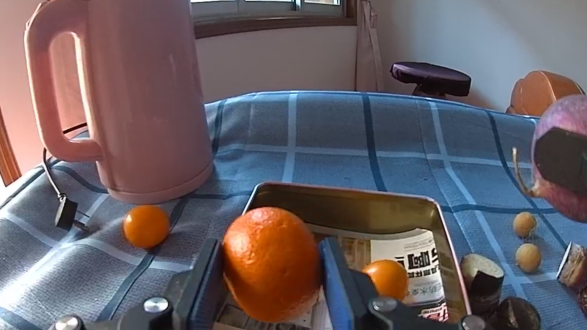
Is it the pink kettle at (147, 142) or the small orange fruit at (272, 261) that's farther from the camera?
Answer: Looks like the pink kettle.
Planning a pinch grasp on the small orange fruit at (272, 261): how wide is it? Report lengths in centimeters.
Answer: Maybe 3.5 cm.
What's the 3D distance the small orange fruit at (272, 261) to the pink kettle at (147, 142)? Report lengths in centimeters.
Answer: roughly 22.7 cm
